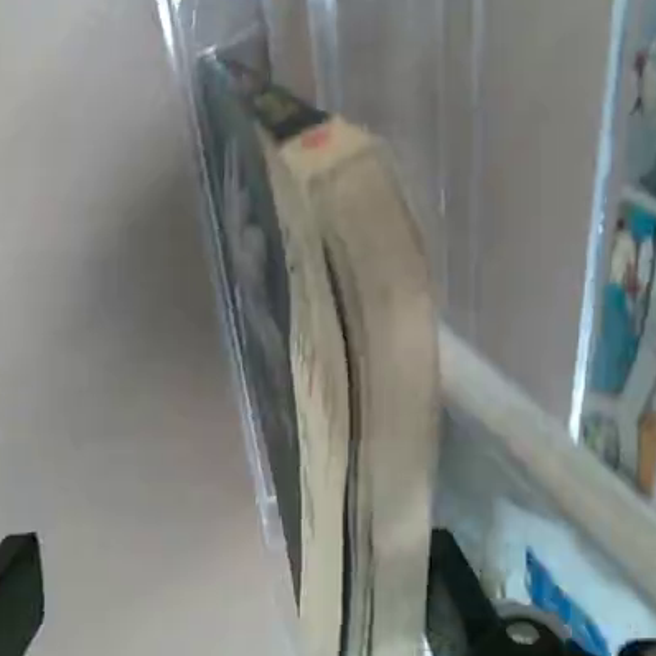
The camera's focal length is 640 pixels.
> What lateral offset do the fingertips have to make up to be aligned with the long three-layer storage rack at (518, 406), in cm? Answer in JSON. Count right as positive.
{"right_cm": 7.5}
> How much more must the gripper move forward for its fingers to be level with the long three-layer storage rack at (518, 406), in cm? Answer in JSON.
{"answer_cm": 2.0}
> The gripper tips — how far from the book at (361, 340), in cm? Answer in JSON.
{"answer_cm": 7.9}
